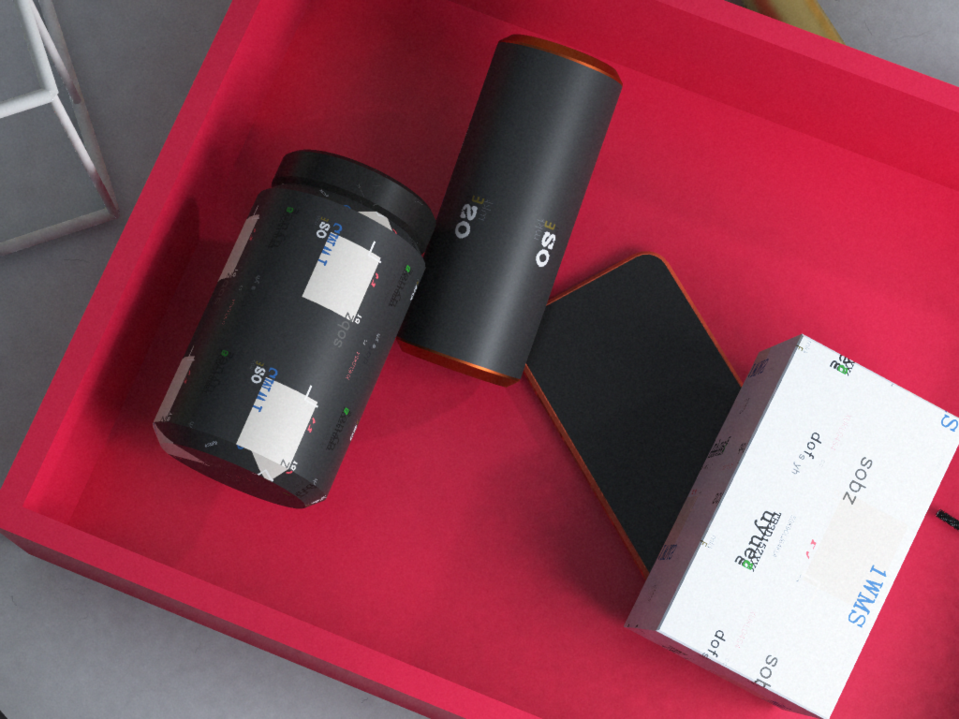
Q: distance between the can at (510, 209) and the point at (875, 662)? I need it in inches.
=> 9.2 inches.
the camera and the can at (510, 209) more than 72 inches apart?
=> No.
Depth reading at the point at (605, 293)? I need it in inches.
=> 32.0 inches.
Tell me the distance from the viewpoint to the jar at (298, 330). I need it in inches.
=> 28.4 inches.
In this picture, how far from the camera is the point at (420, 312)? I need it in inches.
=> 30.3 inches.
